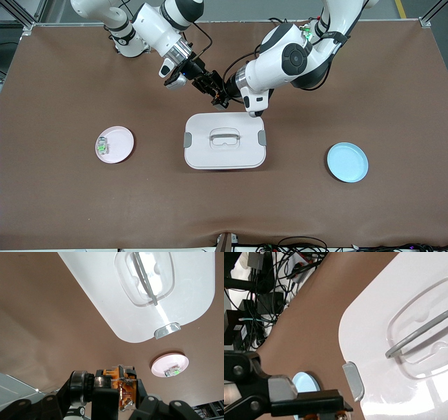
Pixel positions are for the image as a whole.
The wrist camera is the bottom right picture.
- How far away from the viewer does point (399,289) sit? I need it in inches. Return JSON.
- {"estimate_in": 13.4}
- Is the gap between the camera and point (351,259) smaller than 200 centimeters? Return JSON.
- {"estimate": true}
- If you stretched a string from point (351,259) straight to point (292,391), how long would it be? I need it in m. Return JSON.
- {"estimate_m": 0.542}
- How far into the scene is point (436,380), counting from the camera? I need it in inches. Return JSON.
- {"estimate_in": 11.5}
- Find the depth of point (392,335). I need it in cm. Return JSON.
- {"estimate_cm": 34.9}
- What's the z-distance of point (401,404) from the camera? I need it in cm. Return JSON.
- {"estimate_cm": 32.9}
